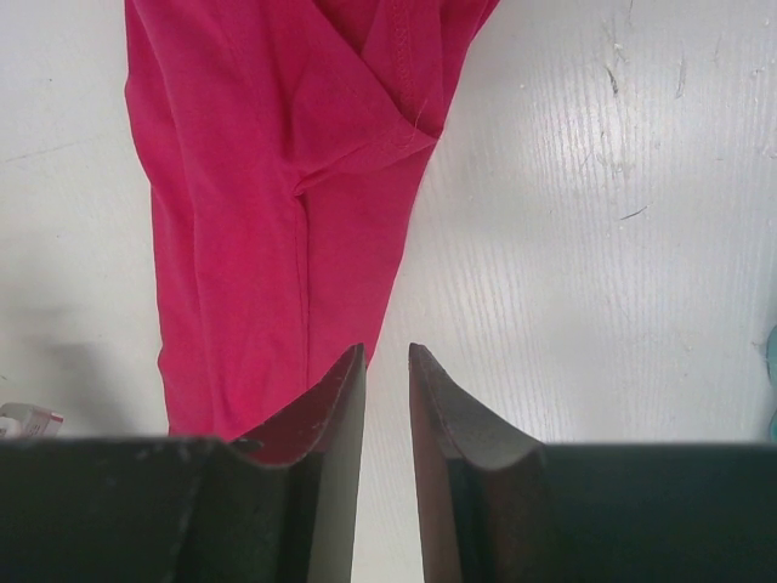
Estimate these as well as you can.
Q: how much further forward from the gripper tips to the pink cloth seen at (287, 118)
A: 14.4 cm
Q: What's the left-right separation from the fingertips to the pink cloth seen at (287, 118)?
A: 5.2 cm to the left
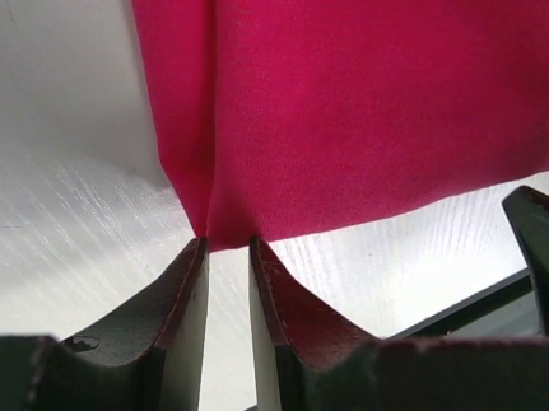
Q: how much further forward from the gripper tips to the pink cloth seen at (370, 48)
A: 1.9 cm
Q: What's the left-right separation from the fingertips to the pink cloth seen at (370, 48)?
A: 3.4 cm to the right
